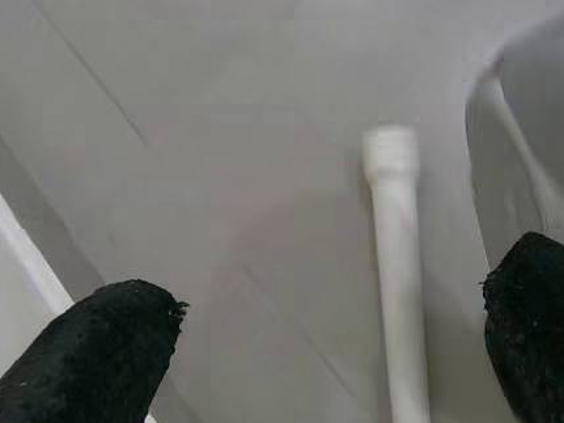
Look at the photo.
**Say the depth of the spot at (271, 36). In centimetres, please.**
57.8 cm.

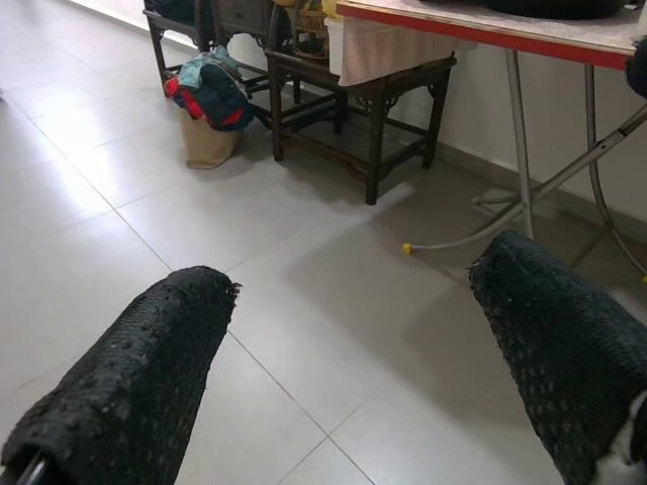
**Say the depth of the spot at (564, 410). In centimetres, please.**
6.9 cm.

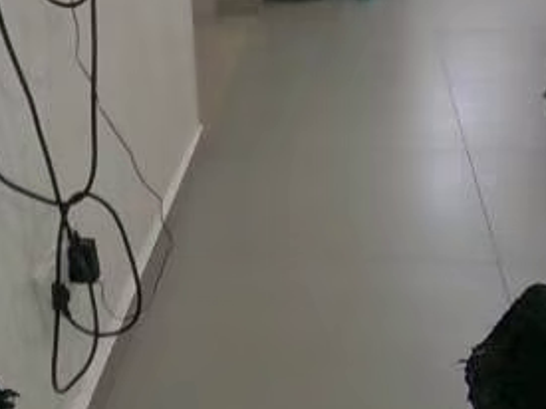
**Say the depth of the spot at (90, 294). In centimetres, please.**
113.6 cm.

